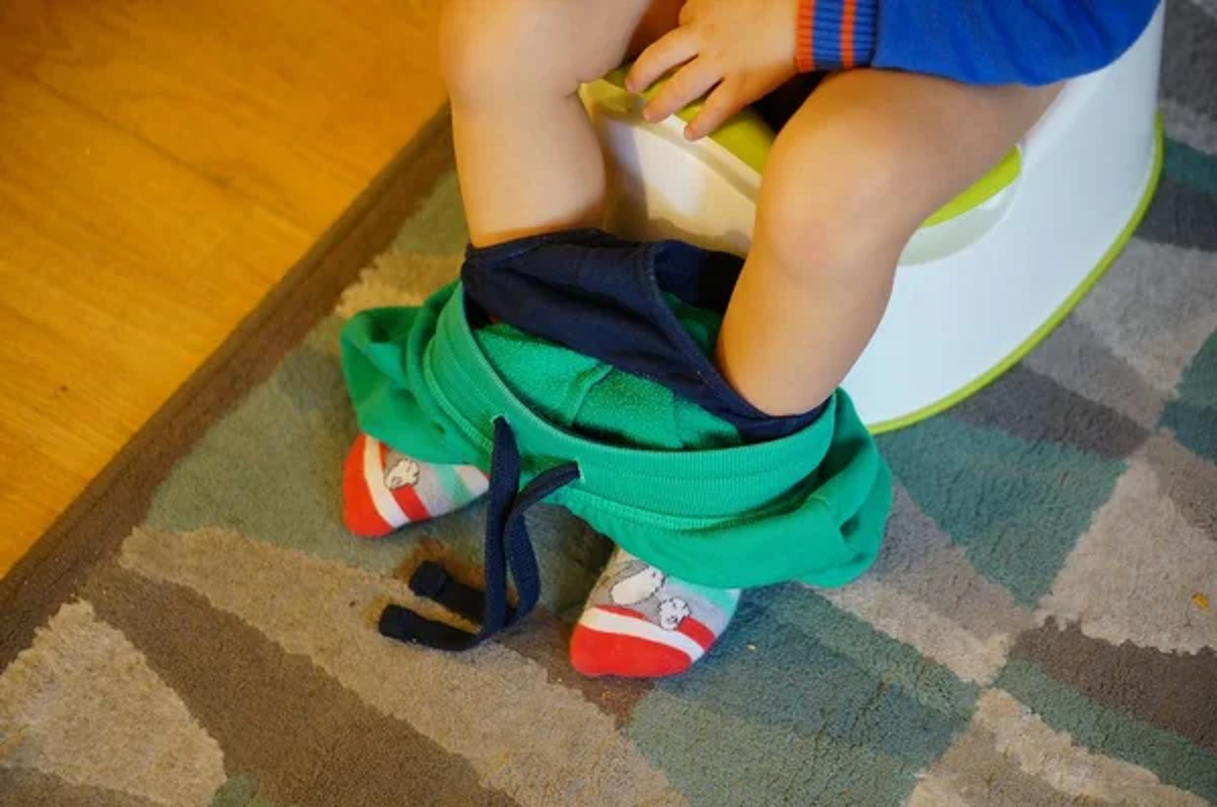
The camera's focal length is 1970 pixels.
- point (197, 230) or point (159, 686) nearer camera: Point (159, 686)
- the drawstring at (495, 560) to the striped sock at (648, 621) dist: 6.5 centimeters
- range point (114, 353) to point (1124, 270): 45.4 centimeters
